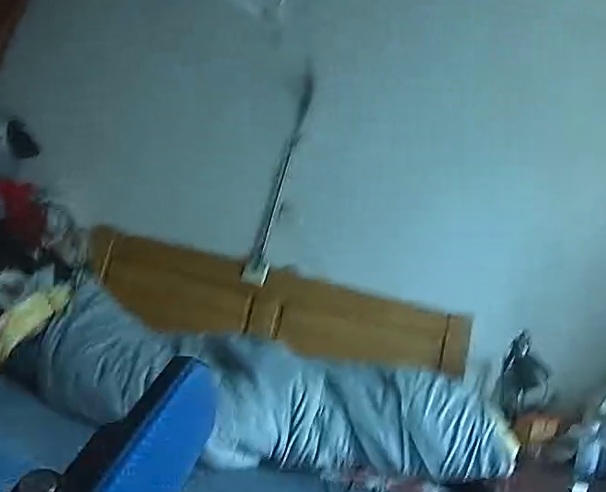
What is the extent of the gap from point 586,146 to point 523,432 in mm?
1199

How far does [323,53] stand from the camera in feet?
6.974

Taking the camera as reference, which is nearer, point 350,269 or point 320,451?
point 320,451

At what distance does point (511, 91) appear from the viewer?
2.078 metres

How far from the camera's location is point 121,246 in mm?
2013

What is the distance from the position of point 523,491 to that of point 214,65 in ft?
5.972

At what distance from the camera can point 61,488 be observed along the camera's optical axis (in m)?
0.080

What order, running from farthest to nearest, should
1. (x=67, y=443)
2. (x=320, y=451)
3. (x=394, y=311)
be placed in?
(x=394, y=311), (x=320, y=451), (x=67, y=443)

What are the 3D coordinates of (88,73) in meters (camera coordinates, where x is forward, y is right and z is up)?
(2.137, -0.918, 0.672)

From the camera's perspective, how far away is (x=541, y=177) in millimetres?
2025

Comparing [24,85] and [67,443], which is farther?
[24,85]

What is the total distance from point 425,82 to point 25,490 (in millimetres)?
2189

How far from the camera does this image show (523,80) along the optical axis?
6.837 feet

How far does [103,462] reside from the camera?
3.47 inches

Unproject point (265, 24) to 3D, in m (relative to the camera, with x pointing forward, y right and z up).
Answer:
(2.149, -0.183, 0.876)

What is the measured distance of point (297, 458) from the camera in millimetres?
1353

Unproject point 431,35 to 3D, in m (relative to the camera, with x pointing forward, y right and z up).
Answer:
(2.122, 0.496, 0.853)

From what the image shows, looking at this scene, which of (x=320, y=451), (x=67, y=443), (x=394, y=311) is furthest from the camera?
(x=394, y=311)

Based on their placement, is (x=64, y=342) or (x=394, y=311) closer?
(x=64, y=342)

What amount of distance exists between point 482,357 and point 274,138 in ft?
3.633

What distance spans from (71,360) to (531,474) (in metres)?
1.224

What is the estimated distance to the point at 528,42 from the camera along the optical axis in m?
2.110

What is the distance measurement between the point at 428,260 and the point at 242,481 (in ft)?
3.732
